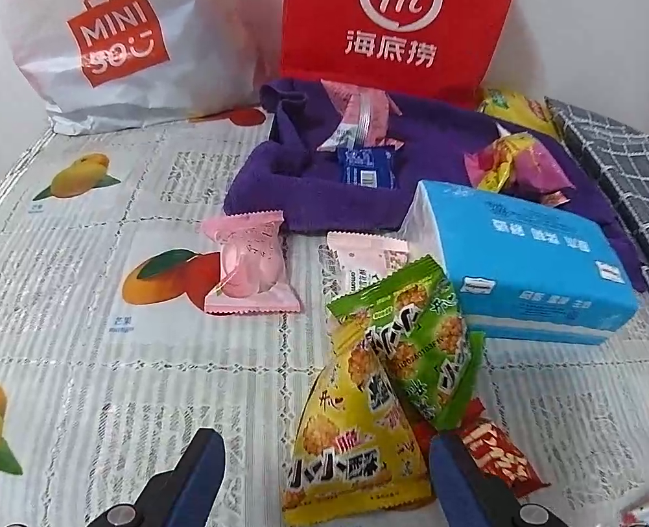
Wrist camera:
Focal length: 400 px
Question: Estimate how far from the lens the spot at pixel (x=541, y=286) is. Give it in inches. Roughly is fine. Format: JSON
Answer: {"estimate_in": 8}

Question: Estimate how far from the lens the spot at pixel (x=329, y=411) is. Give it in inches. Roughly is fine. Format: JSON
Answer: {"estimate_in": 6}

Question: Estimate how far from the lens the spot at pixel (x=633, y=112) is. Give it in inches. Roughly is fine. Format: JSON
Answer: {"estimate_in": 20}

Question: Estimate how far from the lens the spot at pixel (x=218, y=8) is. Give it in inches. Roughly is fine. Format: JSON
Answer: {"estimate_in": 13}

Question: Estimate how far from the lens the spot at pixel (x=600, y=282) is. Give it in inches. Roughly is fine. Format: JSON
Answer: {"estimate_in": 8}

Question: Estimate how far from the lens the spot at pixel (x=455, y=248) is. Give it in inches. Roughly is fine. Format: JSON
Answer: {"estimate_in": 8}

